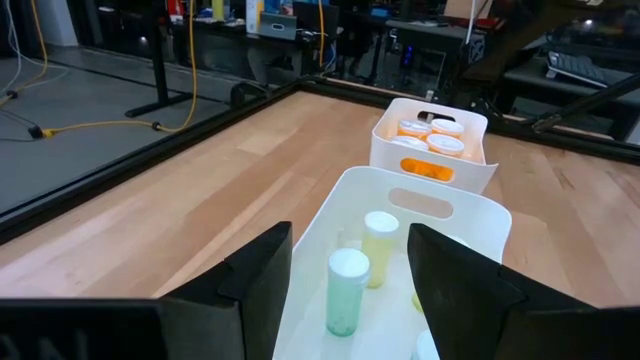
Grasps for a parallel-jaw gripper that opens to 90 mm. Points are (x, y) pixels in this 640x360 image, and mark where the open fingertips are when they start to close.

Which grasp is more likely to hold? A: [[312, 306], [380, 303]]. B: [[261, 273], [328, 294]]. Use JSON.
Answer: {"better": "A", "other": "finger_hits_object"}

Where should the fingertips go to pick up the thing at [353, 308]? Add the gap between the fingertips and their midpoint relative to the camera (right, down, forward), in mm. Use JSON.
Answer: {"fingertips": [[309, 284], [380, 302]], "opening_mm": 51, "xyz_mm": [15, 77, 227]}

